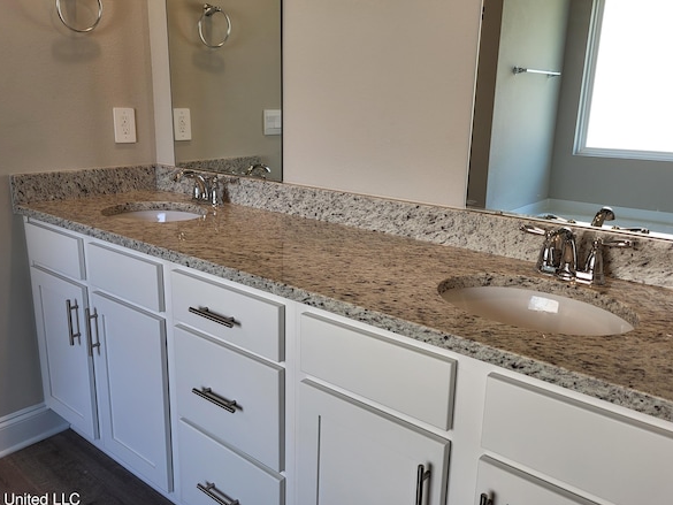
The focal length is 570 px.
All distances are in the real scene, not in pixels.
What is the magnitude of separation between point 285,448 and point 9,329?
4.16ft

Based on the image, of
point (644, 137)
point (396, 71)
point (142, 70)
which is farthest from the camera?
point (142, 70)

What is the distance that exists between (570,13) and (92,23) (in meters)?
1.63

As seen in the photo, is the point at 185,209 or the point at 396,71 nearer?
the point at 396,71

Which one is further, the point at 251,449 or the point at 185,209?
the point at 185,209

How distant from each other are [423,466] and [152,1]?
1981 millimetres

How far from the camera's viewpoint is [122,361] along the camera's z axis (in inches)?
67.2

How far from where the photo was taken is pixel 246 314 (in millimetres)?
1287

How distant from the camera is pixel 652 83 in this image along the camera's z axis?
3.89ft

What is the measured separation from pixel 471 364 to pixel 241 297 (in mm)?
562

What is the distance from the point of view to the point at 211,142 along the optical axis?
2160 millimetres

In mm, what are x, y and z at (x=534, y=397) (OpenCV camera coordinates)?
(304, 223, 878)

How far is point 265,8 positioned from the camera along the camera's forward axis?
6.05 ft

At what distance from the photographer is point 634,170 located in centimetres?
123

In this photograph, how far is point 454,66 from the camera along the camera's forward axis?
145cm

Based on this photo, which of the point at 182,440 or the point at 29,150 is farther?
the point at 29,150

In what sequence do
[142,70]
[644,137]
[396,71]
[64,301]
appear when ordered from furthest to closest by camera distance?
[142,70]
[64,301]
[396,71]
[644,137]

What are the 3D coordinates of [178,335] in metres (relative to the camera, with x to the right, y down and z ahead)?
(-0.41, 0.22, 1.49)

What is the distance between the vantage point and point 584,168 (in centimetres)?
130

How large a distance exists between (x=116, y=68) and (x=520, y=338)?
6.13 feet

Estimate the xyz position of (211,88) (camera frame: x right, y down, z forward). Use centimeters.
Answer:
(-47, -62, 213)

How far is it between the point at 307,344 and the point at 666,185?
2.71ft

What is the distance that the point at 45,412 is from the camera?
214 centimetres
